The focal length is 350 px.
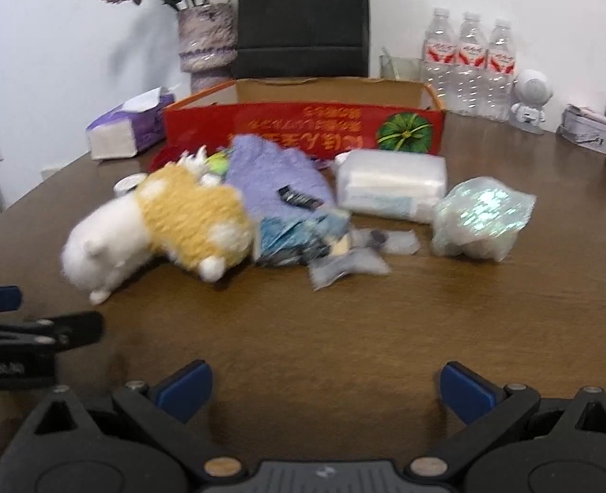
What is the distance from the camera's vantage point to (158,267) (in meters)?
0.245

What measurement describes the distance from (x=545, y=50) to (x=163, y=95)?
0.757m

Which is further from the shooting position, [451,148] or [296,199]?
[451,148]

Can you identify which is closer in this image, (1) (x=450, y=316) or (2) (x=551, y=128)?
(1) (x=450, y=316)

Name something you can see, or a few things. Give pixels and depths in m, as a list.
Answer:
- purple cloth (274, 171): 0.331 m
- shiny crinkled bag (482, 216): 0.204 m
- wrapped white packet (392, 183): 0.264 m

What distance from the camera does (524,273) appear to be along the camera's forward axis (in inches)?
8.53

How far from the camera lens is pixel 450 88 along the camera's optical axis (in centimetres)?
62.5

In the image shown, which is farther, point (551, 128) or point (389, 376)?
point (551, 128)

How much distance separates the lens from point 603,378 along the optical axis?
136mm

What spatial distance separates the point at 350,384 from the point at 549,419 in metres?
0.102

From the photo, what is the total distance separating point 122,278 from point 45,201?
0.311 m

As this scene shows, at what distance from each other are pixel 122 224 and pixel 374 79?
0.468 metres

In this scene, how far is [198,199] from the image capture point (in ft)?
0.707

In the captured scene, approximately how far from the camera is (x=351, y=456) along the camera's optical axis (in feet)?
0.415

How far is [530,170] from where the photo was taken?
1.282 feet

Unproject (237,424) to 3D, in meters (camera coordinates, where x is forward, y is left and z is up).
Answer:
(0.142, 0.031, -0.079)

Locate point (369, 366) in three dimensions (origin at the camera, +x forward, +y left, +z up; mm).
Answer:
(165, -33, -59)

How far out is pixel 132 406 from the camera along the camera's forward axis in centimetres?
7.3
